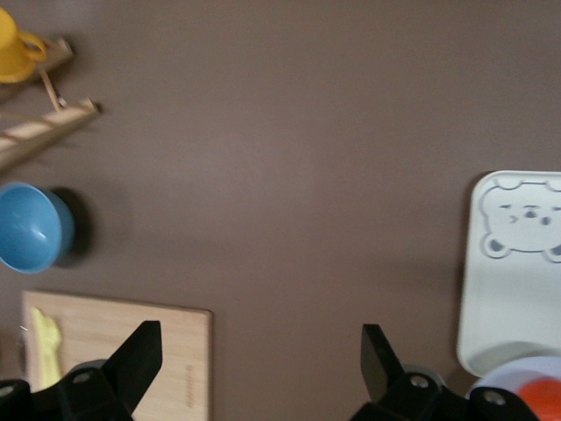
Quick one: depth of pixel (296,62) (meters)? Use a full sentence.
Seen from the camera, pixel (296,62) lies at a depth of 0.458 m.
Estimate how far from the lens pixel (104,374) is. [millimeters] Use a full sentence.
The range from the camera to pixel (104,374) is 110 mm.
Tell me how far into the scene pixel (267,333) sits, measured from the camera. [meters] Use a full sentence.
From the lens, pixel (267,333) is about 0.496 m away.
